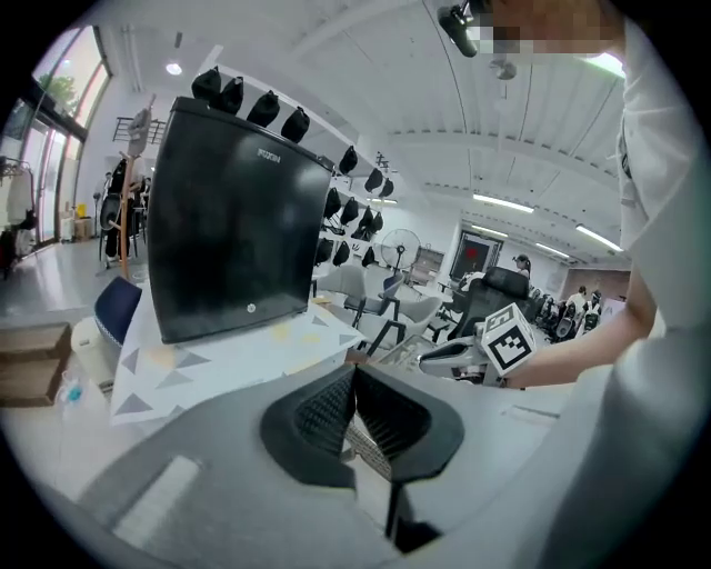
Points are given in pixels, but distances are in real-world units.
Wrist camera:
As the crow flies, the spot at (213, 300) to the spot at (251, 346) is 14.1 cm.
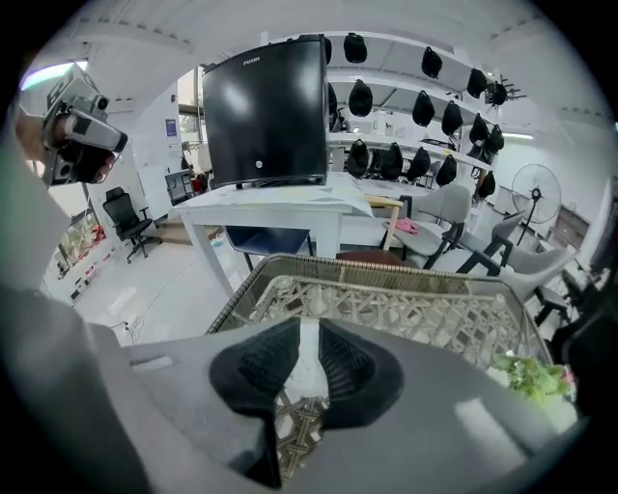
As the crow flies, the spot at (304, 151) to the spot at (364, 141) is 76.4 cm.
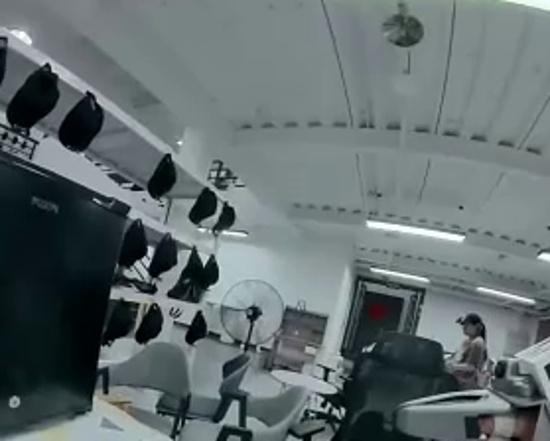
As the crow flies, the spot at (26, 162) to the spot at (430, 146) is 279.1 cm.
